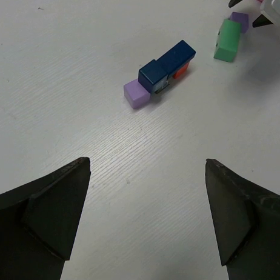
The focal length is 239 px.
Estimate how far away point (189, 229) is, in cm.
32.7
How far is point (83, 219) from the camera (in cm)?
31.9
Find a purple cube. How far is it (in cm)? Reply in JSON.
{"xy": [136, 93], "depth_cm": 34.2}
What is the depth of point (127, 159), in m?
0.346
